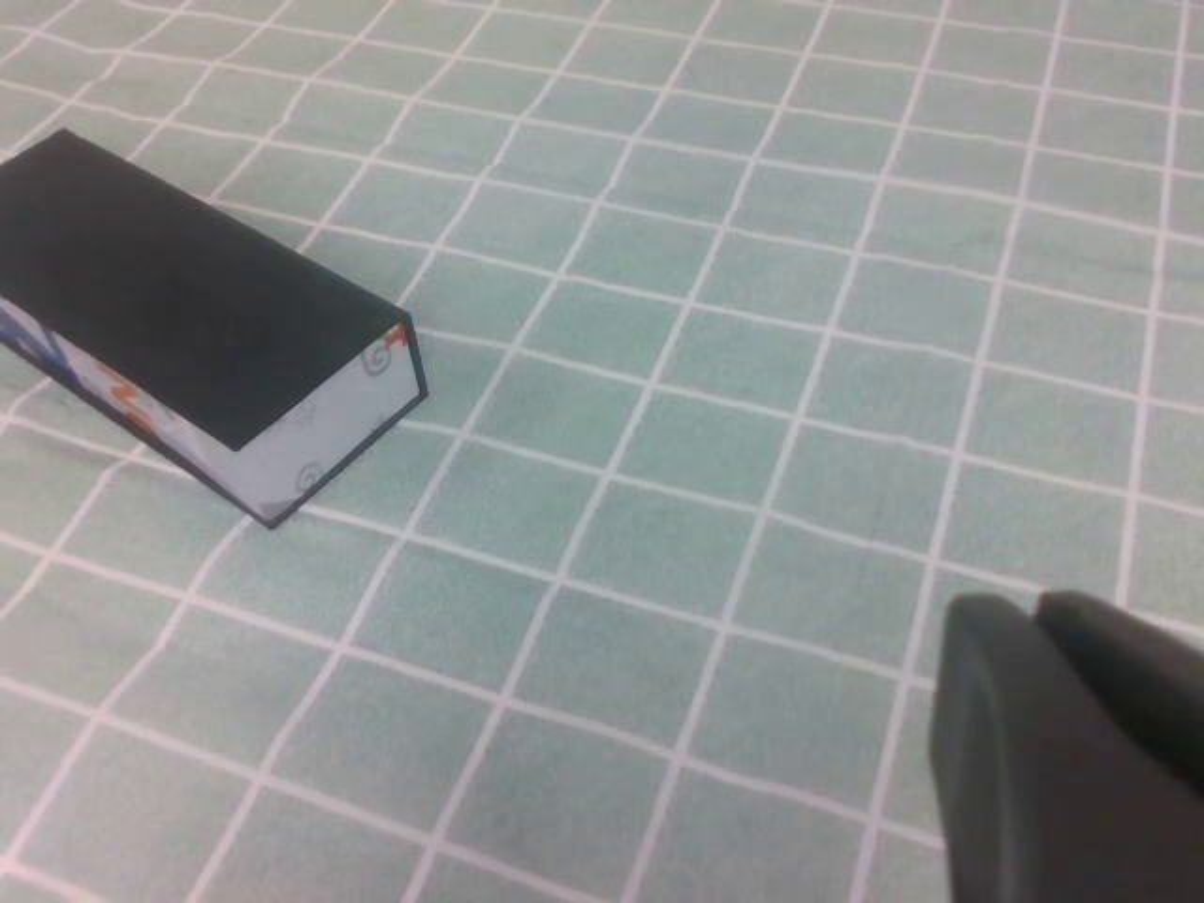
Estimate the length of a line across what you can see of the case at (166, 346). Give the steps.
True size: about 7.6 cm
Opposite edges: (114, 423), (249, 228)
Apparent size = sqrt((249 - 114)^2 + (423 - 228)^2) = 237 px
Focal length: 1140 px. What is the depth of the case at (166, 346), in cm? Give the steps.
Depth = focal length * true size / apparent size = 1140 * 7.6 / 237 = 36.6 cm
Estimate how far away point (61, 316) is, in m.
0.349
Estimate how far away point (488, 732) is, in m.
0.298
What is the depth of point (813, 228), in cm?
42.0
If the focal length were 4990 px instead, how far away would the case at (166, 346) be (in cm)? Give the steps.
Depth = focal length * true size / apparent size = 4990 * 7.6 / 237 = 160.0 cm
